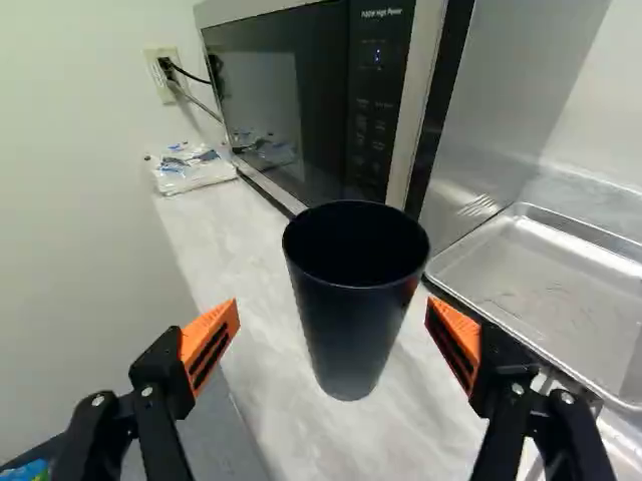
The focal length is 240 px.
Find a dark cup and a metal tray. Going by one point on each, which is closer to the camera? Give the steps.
Dark cup: pixel (355, 253), depth: about 20.3 cm
Metal tray: pixel (556, 280), depth: about 35.0 cm
Depths: 20.3 < 35.0
Closer to the camera: dark cup
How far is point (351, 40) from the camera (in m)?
0.190
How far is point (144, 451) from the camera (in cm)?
8.5
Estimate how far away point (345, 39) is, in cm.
19.4
